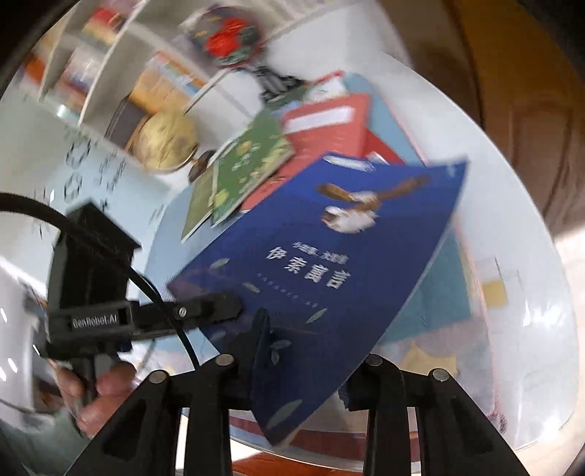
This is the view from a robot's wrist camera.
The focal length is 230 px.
> Compared with the surface at (236, 427), is the surface at (211, 302) farther from the camera? Write 1 for yes and 0 for no.
0
> Estimate how far from the lens the surface at (351, 70) is. Use cm. Answer in a sentence.
It's about 38.7 cm away.
> Is the surface at (140, 321) or is the surface at (456, 244) the farther one from the camera? Answer in a sentence.
The more distant is the surface at (456, 244).
> How far from the camera would you say the surface at (346, 152) is, in cm? Tell me briefly.
24.2 cm or so.
> Give an estimate of the distance between the surface at (456, 244) and the surface at (211, 302). Use cm. Tell me briefly.
Best guess: 18.5 cm.
> What's the depth to the surface at (163, 281), in cm? Answer in a sentence.
It's about 45.5 cm away.
> How distant is the surface at (236, 427) from the surface at (140, 321), in cm? Answer in a sentence.
My estimate is 18.7 cm.
